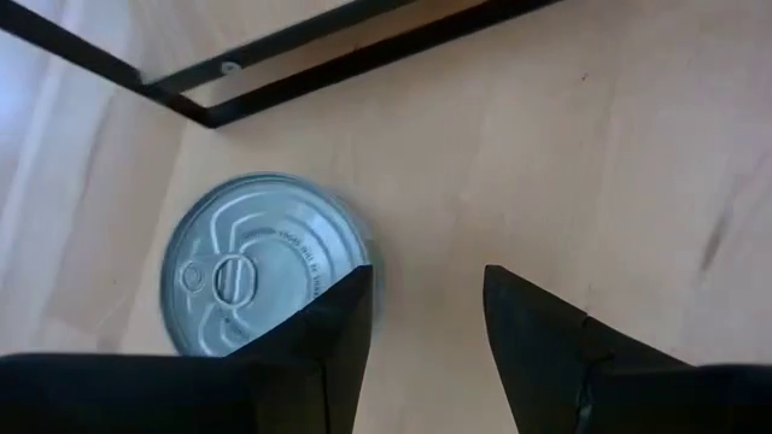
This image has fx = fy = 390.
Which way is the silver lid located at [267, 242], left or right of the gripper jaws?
Left, no doubt.

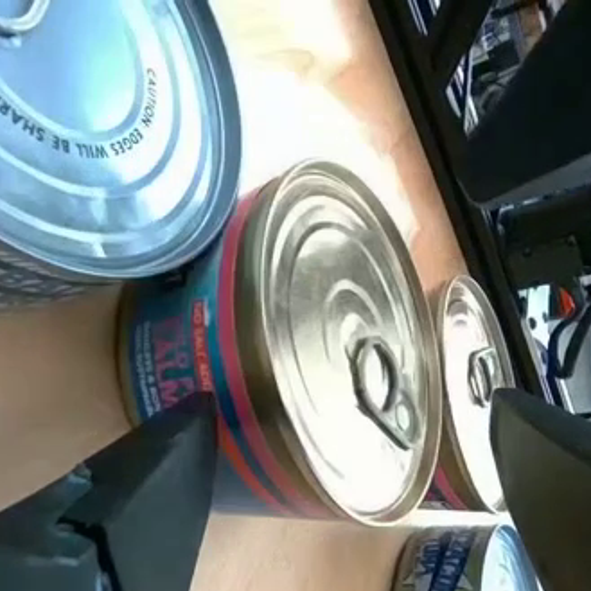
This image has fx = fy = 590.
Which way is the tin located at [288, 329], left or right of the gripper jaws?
Left, no doubt.

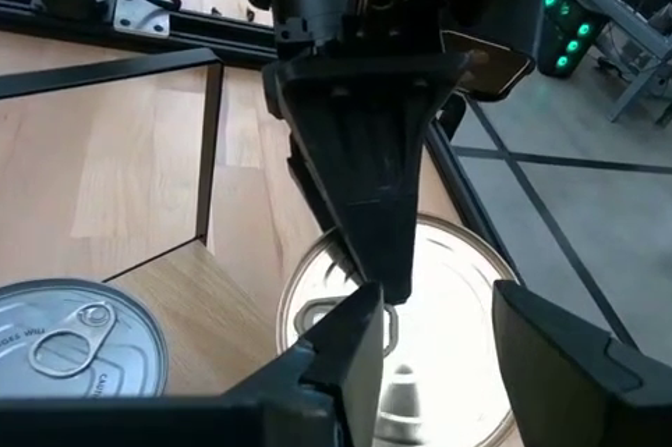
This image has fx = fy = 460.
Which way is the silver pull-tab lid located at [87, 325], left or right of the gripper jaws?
Left, no doubt.

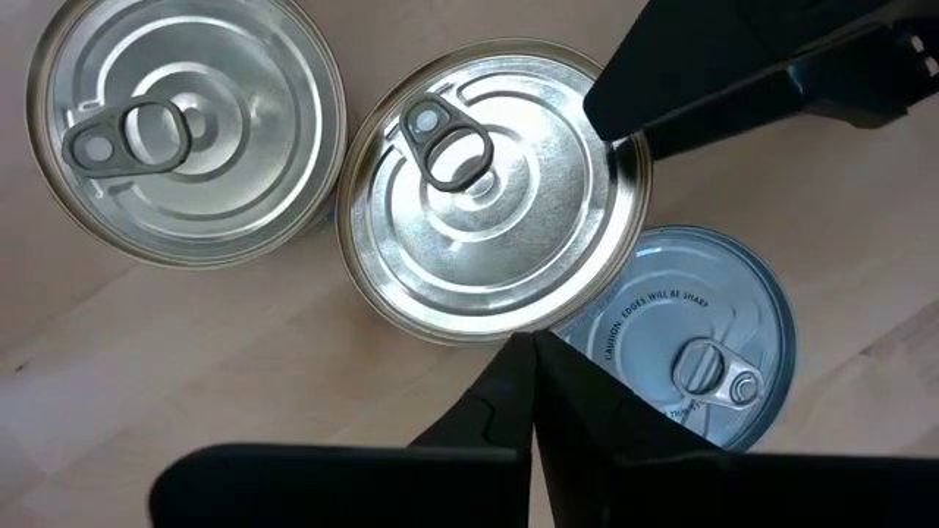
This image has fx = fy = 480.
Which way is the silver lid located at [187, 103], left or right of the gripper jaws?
Left, no doubt.

